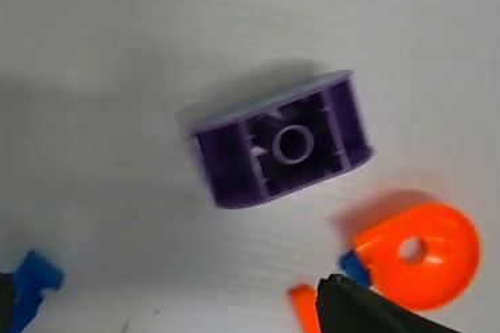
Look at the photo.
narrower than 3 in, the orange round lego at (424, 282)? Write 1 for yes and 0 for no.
1
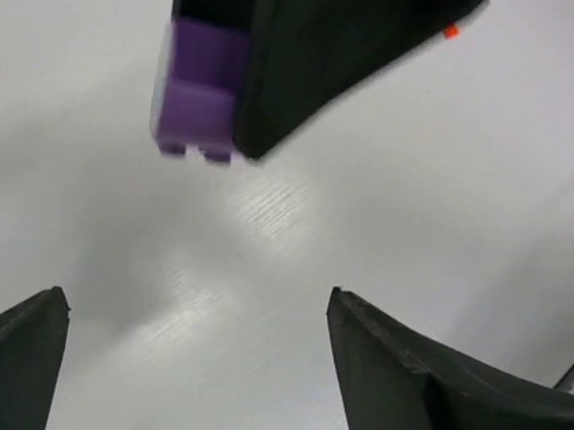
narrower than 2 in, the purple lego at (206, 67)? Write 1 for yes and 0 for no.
1
